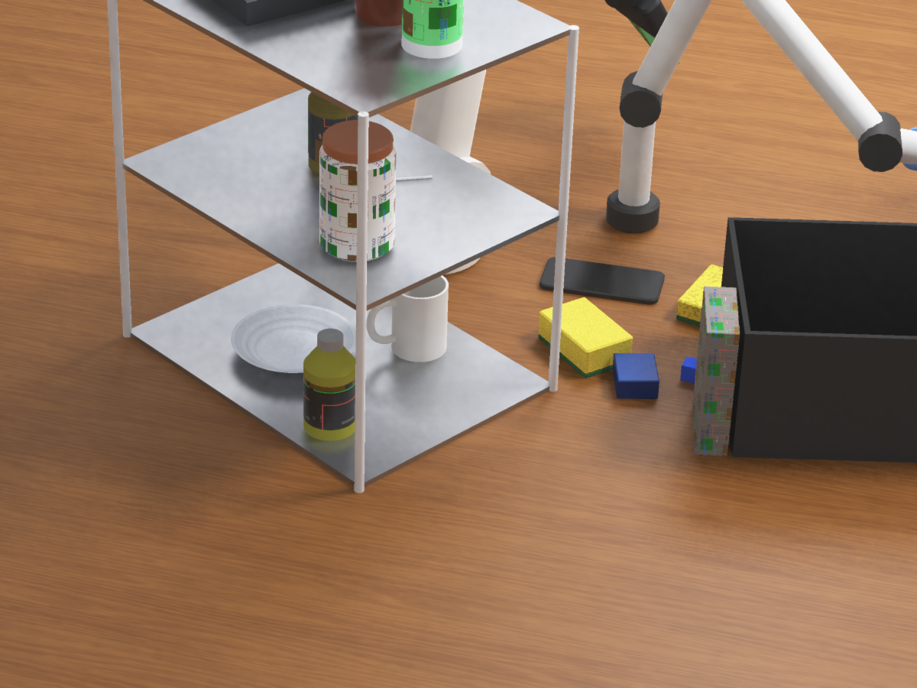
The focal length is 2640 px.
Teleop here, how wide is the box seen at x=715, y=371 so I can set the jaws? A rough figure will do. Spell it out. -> four centimetres
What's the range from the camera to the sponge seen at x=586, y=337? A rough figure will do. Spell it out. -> three hundred nineteen centimetres
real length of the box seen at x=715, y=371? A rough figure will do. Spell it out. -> nineteen centimetres
